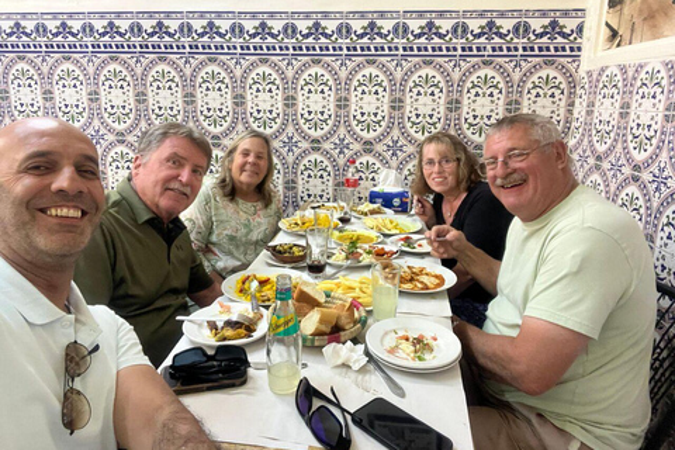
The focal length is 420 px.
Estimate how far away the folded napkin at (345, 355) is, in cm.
108.0
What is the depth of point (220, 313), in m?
1.175
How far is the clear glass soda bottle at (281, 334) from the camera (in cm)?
97.9
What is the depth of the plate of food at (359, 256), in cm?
194.3
